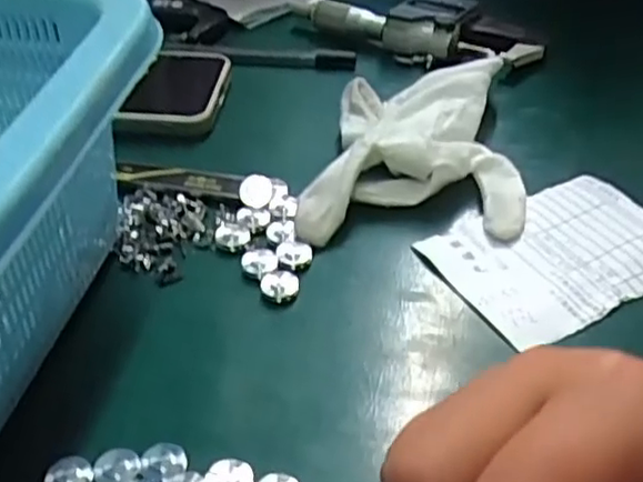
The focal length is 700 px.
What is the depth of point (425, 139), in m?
0.33
